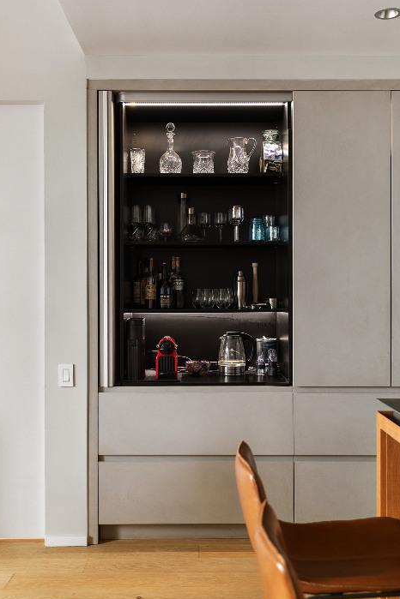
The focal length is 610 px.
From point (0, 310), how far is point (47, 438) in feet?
2.36

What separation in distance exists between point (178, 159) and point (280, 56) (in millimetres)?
756

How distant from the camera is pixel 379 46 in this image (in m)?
3.02

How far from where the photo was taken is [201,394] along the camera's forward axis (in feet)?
10.2

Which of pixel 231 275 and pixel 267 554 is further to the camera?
pixel 231 275

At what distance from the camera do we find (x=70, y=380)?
3.13m

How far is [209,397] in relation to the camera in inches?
122

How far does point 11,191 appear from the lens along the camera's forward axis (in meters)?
3.21

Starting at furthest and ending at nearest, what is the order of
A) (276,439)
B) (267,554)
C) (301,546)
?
(276,439) > (301,546) > (267,554)

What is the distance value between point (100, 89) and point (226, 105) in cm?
66

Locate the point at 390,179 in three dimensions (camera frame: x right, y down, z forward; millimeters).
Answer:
(978, -618, 3115)

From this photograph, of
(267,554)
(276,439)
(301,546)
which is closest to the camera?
(267,554)

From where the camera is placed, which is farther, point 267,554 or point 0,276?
point 0,276

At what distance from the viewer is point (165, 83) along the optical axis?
3.12 metres

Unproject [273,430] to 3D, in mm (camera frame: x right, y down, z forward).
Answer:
(374, 670, 3103)

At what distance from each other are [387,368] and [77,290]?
5.37 feet

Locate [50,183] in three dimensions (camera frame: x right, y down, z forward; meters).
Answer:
(-0.77, -0.60, 3.12)

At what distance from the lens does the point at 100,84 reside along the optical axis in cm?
311

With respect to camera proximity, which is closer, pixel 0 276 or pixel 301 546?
pixel 301 546

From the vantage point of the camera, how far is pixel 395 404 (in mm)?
2097

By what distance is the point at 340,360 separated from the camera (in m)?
3.11

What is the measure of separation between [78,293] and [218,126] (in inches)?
52.6

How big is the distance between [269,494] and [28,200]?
1.97 meters
